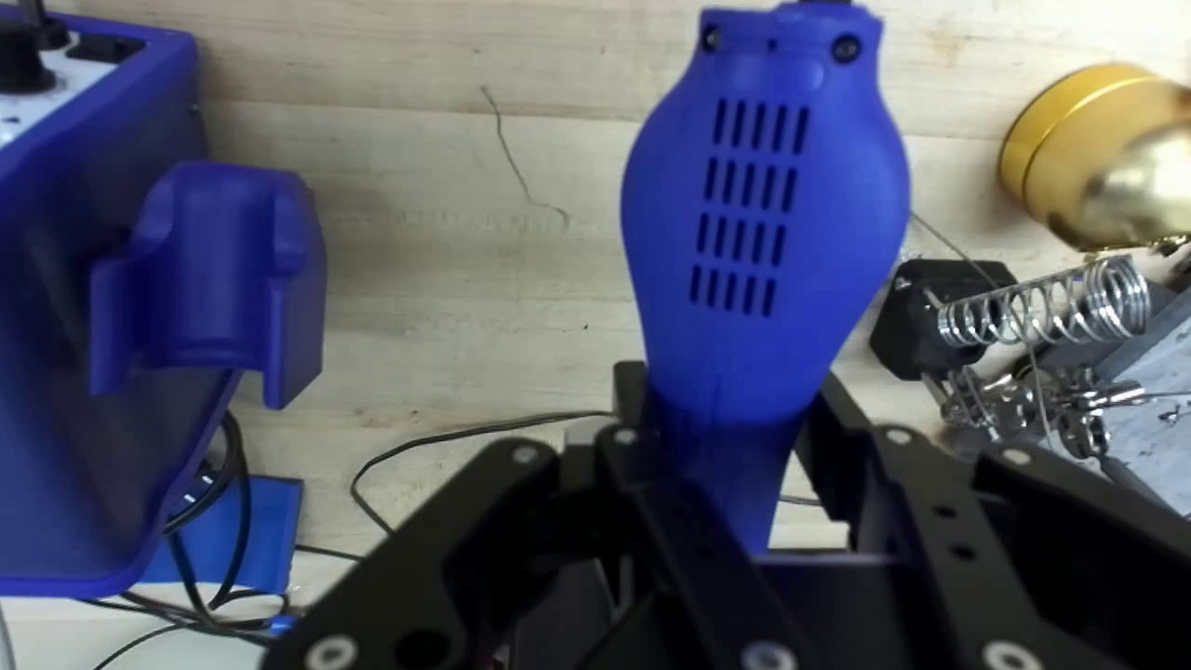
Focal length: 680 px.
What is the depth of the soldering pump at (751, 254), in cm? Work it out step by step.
Actual span ≈ 5.3 cm
Edge pixels: (620, 194), (867, 307)
Span in pixels = √((867 - 620)² + (307 - 194)²) = 272 px
Depth = focal length × actual span / span in pixels = 680 × 5.3 / 272 = 13.2 cm
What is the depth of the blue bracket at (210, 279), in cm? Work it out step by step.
Actual span ≈ 6.0 cm
Edge pixels: (203, 366), (220, 164)
Span in pixels = √((220 - 203)² + (366 - 164)²) = 203 px
Depth = focal length × actual span / span in pixels = 680 × 6.0 / 203 = 20.1 cm
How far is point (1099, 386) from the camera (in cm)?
33.7
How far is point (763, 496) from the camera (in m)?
0.158
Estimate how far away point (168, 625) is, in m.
0.485
